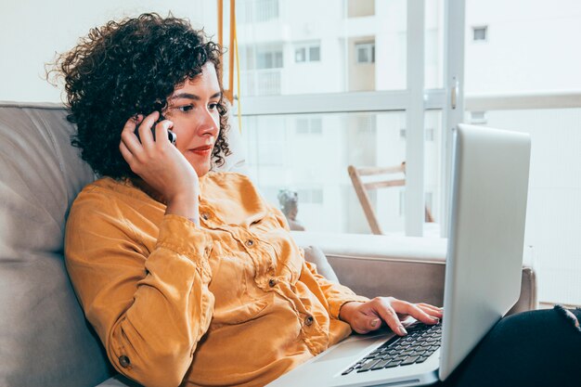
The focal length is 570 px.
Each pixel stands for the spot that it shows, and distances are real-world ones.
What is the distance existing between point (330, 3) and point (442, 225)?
46.2 inches

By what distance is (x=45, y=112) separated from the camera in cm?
114

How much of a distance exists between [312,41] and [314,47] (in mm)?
32

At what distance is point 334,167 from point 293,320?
1837 millimetres

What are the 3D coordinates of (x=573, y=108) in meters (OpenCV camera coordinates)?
(1.30, -0.39, 2.64)

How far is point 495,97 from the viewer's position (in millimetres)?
2711

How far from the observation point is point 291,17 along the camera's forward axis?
2.82 m

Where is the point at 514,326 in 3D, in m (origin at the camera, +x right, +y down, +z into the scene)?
(0.33, 0.20, 0.85)

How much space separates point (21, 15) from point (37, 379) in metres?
1.32

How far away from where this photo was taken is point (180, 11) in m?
2.69

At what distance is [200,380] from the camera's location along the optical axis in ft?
3.42

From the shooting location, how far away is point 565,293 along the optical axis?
9.12ft

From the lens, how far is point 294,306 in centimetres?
111

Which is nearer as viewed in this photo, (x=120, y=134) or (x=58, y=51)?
(x=120, y=134)

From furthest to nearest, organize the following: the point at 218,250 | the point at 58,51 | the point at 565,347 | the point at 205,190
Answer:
the point at 58,51 > the point at 205,190 > the point at 218,250 > the point at 565,347

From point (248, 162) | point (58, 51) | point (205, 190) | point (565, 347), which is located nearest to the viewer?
point (565, 347)

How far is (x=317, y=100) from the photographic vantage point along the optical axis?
2.78m

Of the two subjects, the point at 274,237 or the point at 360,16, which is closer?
the point at 274,237

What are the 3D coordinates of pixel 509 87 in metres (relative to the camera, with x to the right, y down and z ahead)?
(1.02, -0.50, 2.68)

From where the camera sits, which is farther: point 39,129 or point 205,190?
point 205,190

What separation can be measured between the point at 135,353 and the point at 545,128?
2377mm

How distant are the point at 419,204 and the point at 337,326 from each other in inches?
60.7

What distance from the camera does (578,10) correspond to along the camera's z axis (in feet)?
8.27
